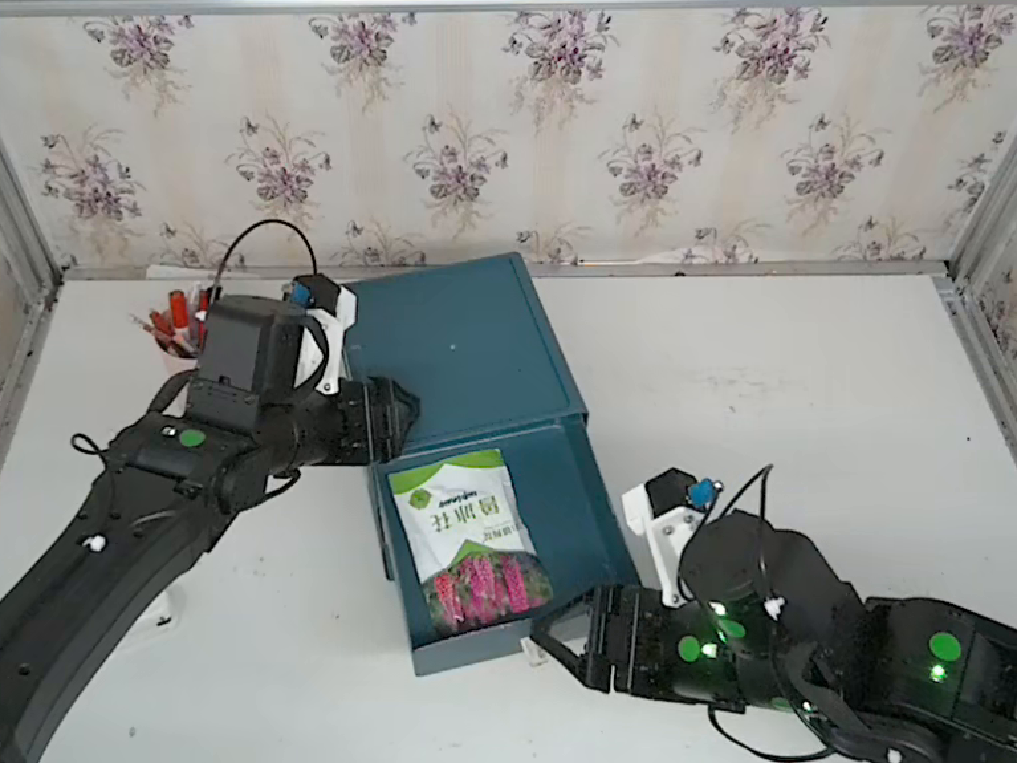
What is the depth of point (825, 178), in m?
1.185
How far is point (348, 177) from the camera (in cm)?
115.6
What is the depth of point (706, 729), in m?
0.865
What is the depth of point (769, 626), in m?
0.510
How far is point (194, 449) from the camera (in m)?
0.579
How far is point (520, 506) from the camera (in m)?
0.833
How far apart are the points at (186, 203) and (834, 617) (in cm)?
91.9
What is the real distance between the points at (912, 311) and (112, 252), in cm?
101.4
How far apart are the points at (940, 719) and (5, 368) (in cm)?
107.6
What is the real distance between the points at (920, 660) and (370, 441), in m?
0.391
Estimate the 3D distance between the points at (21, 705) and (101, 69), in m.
0.788
